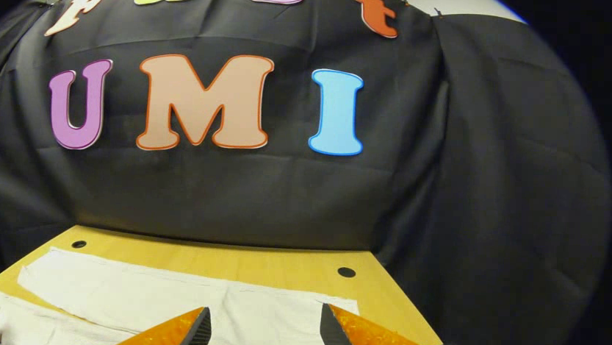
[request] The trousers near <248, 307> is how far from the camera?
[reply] 40.3 cm.
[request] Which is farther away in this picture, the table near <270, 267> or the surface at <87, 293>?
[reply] The table near <270, 267>.
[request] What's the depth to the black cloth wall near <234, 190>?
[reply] 64.5 cm.
